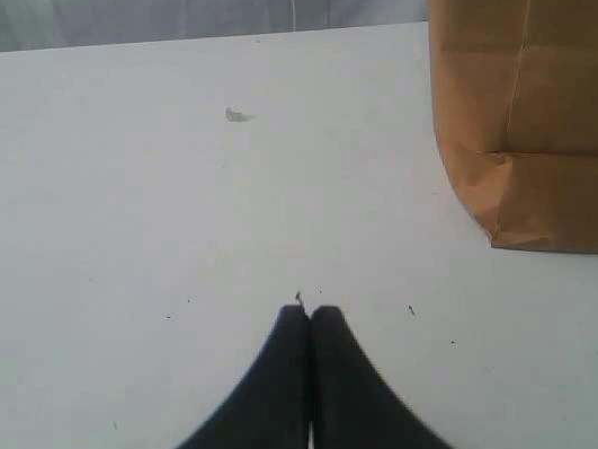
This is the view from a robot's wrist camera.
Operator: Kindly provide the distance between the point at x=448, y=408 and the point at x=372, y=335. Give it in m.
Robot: 0.059 metres
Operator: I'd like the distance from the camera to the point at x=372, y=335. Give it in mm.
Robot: 325 millimetres
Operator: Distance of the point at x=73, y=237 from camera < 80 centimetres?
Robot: yes
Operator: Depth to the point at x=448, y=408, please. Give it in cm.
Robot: 28.5 centimetres
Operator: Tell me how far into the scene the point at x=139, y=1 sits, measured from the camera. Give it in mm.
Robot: 760 millimetres
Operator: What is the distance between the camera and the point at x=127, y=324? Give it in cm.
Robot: 34.3 centimetres
